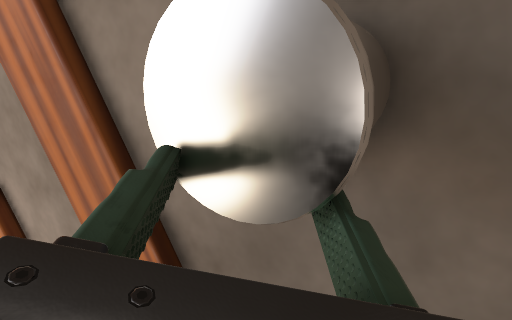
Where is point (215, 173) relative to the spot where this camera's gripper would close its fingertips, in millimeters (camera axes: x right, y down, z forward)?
(-16, -5, -14)

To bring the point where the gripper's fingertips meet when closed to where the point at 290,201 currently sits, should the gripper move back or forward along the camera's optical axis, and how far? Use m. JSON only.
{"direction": "back", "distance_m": 0.028}

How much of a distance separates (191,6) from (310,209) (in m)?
0.095

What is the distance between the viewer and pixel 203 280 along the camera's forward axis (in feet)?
0.200

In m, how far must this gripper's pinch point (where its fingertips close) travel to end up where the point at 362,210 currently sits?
0.140

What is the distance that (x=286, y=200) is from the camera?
125 mm

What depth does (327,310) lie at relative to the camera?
2.45 inches

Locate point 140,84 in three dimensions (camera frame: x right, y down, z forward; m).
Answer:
(-0.128, -0.084, 0.329)

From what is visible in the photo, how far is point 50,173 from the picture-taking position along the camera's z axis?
475 millimetres

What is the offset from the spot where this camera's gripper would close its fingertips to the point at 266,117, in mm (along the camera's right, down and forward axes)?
(7, -28, -34)

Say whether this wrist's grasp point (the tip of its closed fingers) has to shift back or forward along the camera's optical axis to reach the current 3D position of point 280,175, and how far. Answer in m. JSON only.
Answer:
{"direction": "back", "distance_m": 0.030}

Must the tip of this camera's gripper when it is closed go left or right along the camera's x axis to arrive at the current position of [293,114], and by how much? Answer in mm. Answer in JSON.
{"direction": "right", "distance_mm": 18}

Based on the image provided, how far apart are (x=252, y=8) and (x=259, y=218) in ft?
0.281

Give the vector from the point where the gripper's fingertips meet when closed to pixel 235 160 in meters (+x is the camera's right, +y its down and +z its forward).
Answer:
(-0.006, -0.011, -0.021)

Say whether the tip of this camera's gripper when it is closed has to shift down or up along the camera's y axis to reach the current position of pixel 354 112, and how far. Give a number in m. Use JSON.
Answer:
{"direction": "up", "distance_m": 0.027}

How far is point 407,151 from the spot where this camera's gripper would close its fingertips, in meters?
0.137

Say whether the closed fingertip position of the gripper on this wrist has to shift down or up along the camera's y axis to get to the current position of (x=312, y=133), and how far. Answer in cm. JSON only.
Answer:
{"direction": "up", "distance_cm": 2.1}

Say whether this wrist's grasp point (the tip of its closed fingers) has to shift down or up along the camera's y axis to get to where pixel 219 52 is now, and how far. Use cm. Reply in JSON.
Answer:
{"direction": "up", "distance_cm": 5.4}

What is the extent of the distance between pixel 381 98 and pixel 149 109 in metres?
0.126

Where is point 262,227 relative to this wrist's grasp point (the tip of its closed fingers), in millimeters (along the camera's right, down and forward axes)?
(10, 59, 154)
